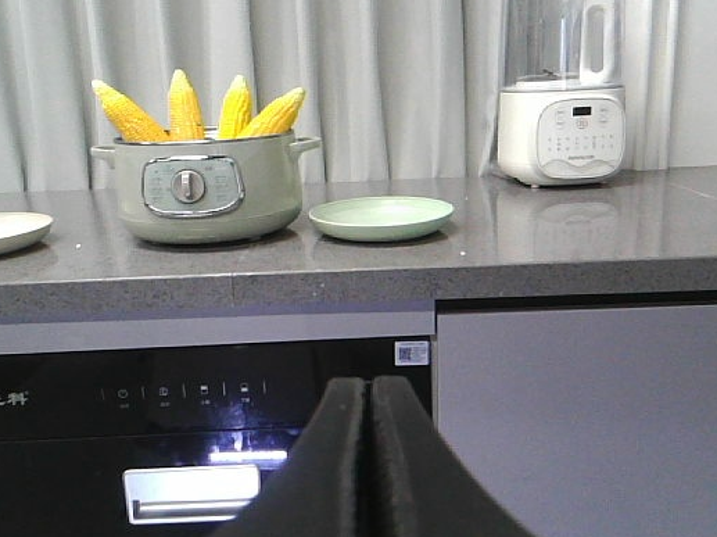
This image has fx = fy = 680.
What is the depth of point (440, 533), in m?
0.072
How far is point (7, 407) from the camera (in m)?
0.809
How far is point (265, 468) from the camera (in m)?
0.839
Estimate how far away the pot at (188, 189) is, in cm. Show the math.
True size ≈ 23.3 cm
Endpoints: (117, 193), (300, 184)
Size in the image = sqrt((300 - 117)^2 + (193 - 184)^2) = 183 px
Distance from the camera = focal length * true size / size in the image = 680 * 23.3 / 183 = 86.6 cm
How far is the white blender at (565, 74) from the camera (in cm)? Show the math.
True size ≈ 21.7 cm
Endpoints: (502, 74), (620, 74)
Size in the image = 620 - 502 = 118 px
Distance from the camera = focal length * true size / size in the image = 680 * 21.7 / 118 = 125.1 cm
